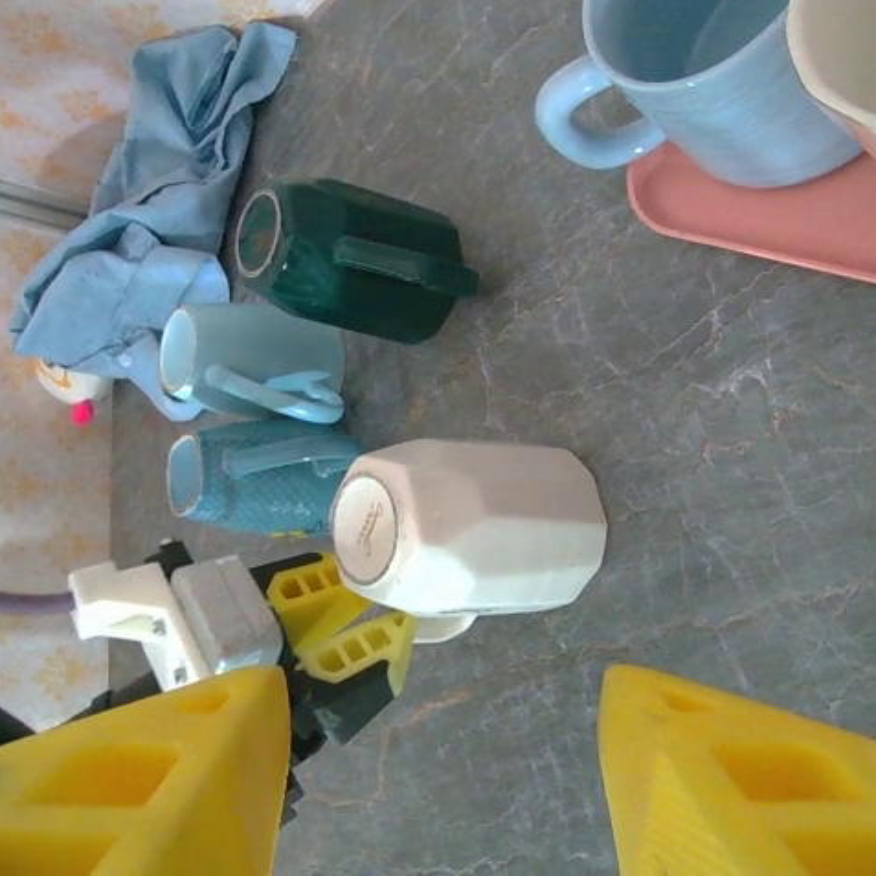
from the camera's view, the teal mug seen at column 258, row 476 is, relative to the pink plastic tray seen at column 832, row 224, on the left.
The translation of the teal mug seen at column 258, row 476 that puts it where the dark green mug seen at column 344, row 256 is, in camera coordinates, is 2.4in right, 4.6in up and 2.7in back.
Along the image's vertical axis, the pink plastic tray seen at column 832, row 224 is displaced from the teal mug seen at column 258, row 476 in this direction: up.
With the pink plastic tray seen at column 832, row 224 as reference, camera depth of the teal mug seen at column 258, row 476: farther.
